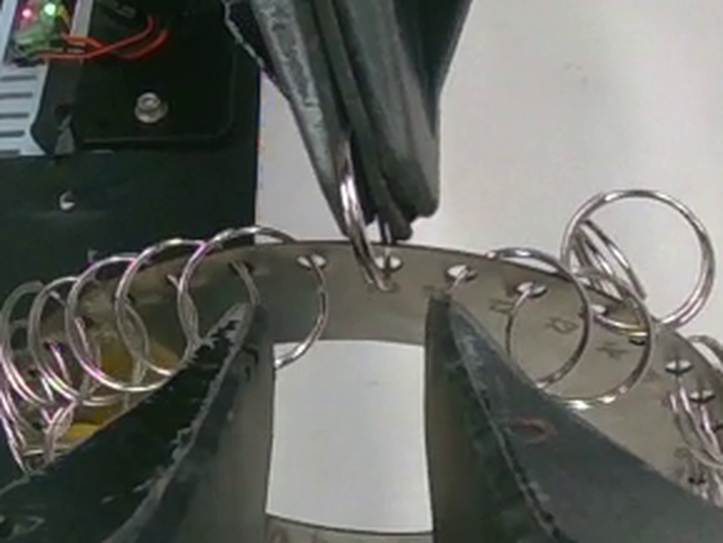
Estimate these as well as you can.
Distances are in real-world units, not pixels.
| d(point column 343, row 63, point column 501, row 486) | 8.5 centimeters |
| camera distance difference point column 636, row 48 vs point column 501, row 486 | 40.8 centimeters |
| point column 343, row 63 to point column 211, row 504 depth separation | 6.5 centimeters |
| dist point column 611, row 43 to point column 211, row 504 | 44.3 centimeters |
